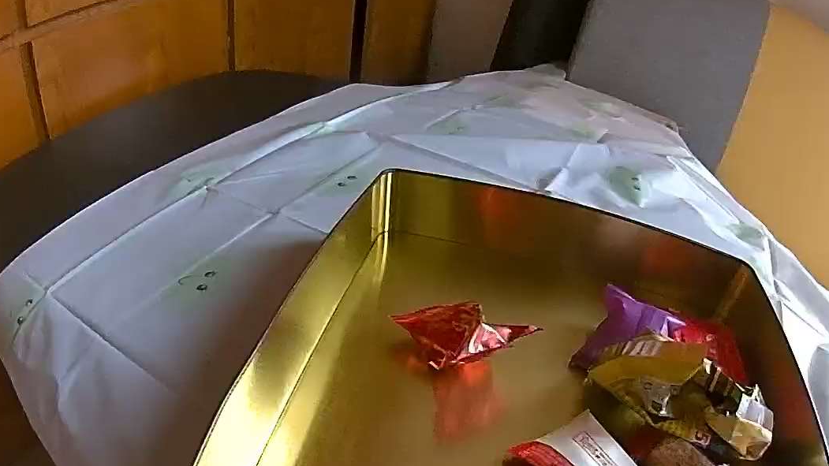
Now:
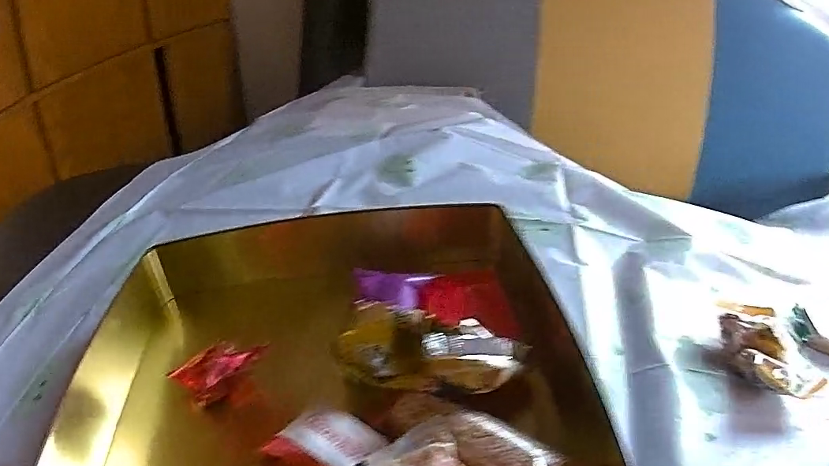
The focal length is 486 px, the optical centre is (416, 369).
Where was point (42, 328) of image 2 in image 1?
[213, 211]
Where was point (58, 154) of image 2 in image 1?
[240, 44]
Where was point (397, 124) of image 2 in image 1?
[612, 134]
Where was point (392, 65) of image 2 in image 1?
[598, 71]
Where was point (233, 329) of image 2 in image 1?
[464, 292]
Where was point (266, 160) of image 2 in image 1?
[484, 122]
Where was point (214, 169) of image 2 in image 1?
[425, 112]
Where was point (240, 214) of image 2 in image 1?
[463, 168]
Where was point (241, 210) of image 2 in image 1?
[464, 164]
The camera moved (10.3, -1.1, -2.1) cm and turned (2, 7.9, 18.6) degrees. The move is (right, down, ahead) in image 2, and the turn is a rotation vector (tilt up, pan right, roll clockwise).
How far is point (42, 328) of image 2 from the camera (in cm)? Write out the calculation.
Same point in image 1: (213, 211)
Lens distortion: too large to triangulate
Estimated depth ≈ 34.1 cm
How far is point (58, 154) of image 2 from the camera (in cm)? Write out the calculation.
Same point in image 1: (240, 44)
Lens distortion: too large to triangulate
Estimated depth ≈ 68.4 cm
